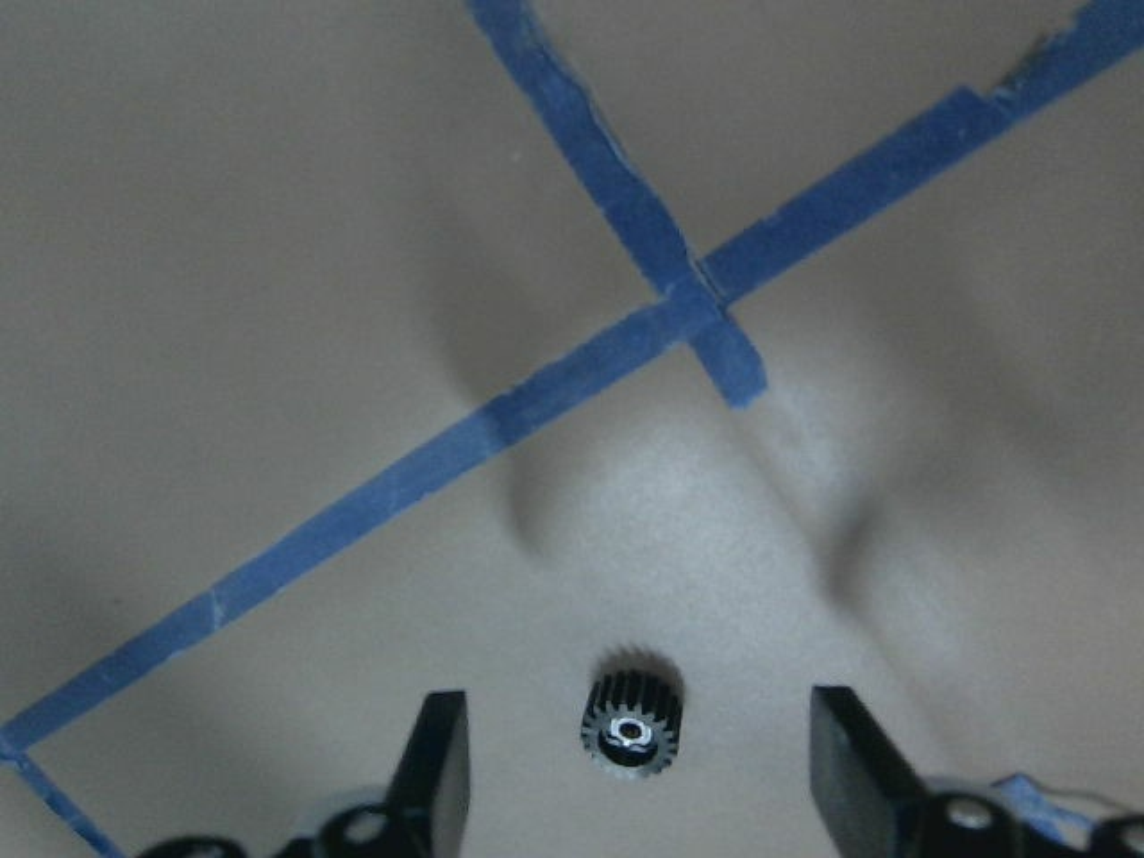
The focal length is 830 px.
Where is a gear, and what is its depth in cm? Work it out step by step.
Location: (630, 728)
Edge pixels: (626, 778), (635, 671)
Span in the image = √((635 − 626)² + (778 − 671)²) = 107 px
Real span ≈ 2.3 cm
Distance from the camera = focal length × real span / span in the image = 830 × 2.3 / 107 = 17.8 cm
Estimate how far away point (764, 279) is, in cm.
14.8
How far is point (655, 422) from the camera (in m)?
0.163
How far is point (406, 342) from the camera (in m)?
0.167
